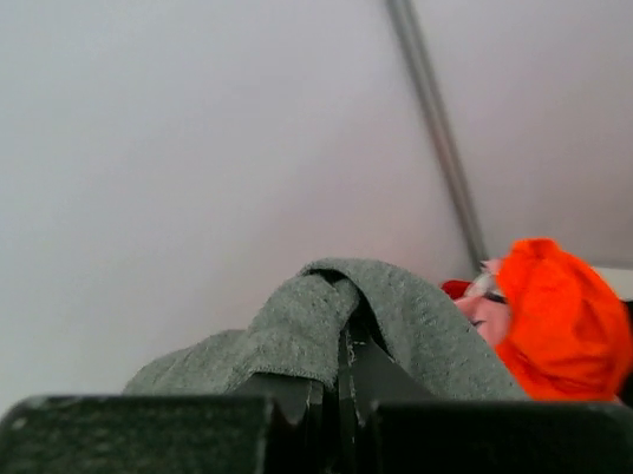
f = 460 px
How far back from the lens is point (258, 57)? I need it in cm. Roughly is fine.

It's roughly 48 cm from the lens.

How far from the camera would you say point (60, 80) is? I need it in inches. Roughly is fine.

The camera is 14 in from point (60, 80).

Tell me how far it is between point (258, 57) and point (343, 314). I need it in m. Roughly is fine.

It comes to 0.43 m.

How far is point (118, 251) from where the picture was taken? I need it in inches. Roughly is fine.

Looks like 16 in.

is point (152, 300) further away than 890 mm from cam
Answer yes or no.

no

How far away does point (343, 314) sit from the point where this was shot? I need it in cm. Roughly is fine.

It's about 11 cm away.

